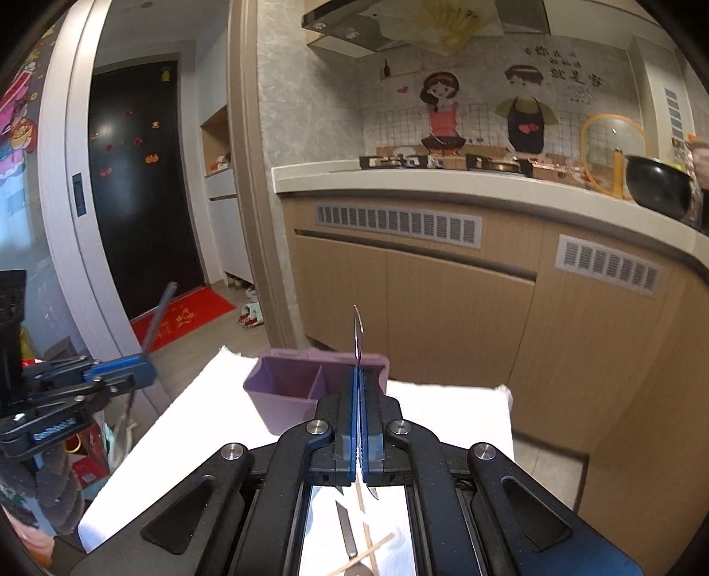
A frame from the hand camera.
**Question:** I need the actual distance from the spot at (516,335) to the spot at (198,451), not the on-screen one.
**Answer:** 0.763 meters.

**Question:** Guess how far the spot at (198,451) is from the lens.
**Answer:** 0.338 meters.

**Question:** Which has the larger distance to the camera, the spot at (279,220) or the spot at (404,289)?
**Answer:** The spot at (279,220).

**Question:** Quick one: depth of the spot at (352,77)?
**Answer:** 1.101 meters.

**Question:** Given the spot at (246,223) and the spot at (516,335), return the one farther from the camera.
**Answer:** The spot at (246,223).

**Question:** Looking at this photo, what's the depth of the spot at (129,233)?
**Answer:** 1.625 meters.

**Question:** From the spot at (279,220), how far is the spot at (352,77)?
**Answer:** 0.913 meters.

